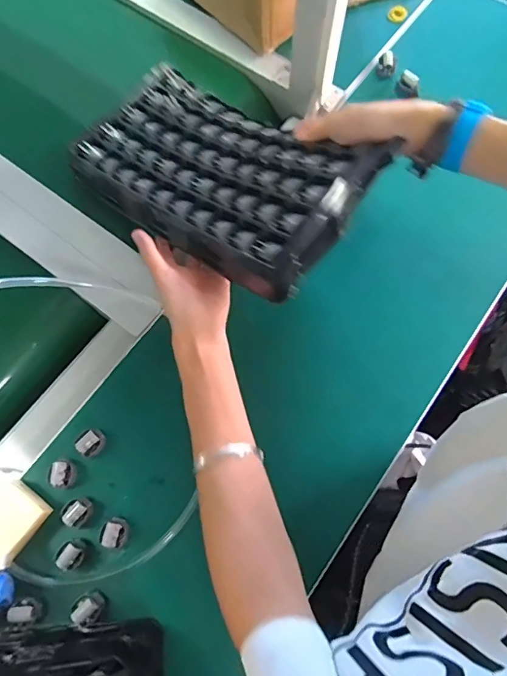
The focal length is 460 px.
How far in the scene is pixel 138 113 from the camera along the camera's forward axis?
1.946 ft

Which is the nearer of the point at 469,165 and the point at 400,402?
the point at 469,165

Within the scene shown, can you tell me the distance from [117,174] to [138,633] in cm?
47.7

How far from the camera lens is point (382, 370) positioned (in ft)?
1.891

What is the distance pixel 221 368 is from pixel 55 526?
0.741 feet

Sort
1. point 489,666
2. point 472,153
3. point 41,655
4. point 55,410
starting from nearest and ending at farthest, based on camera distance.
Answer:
point 489,666 < point 41,655 < point 472,153 < point 55,410

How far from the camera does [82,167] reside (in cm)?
55.9

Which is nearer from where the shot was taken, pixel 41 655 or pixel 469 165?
pixel 41 655

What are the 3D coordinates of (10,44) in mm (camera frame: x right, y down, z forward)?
(-352, -425, 666)

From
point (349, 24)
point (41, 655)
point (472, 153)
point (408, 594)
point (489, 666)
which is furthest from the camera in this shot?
point (349, 24)

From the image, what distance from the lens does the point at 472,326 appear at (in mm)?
542

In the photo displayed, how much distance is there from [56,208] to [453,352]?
1.686 feet

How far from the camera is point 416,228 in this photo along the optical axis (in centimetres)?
50.9

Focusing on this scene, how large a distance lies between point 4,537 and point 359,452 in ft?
1.328

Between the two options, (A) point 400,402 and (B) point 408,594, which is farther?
(A) point 400,402

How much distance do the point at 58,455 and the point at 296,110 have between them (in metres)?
0.547

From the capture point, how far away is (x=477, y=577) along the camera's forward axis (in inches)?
10.64

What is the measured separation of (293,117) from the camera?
25.10 inches

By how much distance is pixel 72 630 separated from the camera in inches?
16.64

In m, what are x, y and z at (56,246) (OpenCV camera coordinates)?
(-0.235, -0.109, 0.549)

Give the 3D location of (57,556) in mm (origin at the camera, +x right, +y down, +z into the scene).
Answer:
(-184, 205, 431)

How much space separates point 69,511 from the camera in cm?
43.7

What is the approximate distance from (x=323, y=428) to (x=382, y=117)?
358 mm
